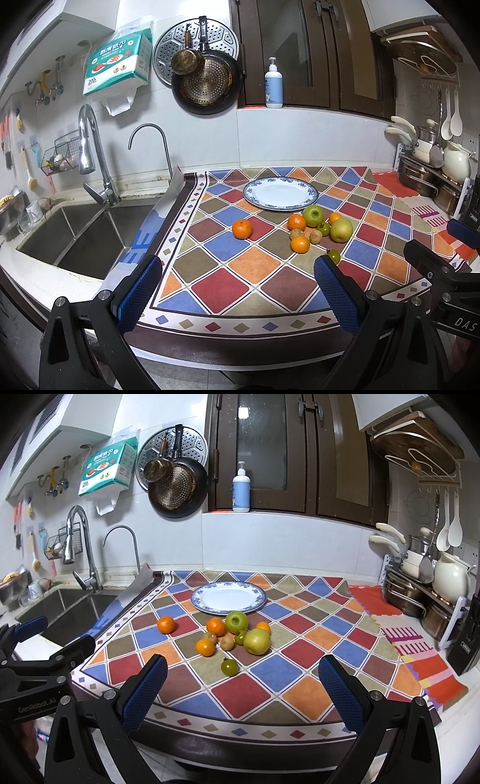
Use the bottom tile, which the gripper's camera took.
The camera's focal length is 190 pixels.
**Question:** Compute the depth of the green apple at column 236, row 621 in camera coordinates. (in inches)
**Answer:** 15.0 in

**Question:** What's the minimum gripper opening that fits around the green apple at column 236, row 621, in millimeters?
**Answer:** 49 mm

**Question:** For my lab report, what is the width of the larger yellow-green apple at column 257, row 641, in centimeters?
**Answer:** 4.7 cm

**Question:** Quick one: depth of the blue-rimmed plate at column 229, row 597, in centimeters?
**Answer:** 55.1 cm

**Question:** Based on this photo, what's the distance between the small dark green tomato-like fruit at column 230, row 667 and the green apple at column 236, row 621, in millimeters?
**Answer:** 115 mm

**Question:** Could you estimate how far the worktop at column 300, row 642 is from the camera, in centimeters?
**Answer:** 37.5 cm

